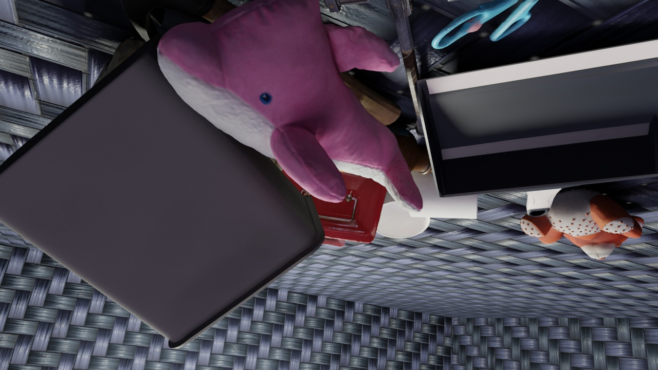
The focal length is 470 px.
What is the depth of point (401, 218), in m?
0.796
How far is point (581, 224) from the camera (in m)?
0.719
